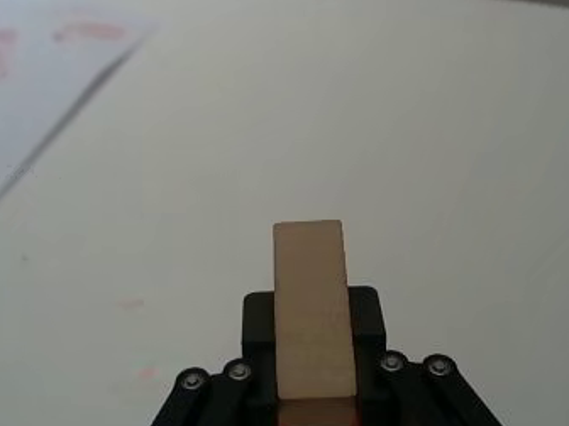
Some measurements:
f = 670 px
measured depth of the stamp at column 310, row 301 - 15.9 cm
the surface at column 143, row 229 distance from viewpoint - 27.3 cm
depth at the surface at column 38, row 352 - 23.9 cm
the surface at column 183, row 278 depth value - 25.9 cm
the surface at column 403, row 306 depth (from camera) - 25.2 cm
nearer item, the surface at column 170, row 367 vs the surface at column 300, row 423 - the surface at column 300, row 423
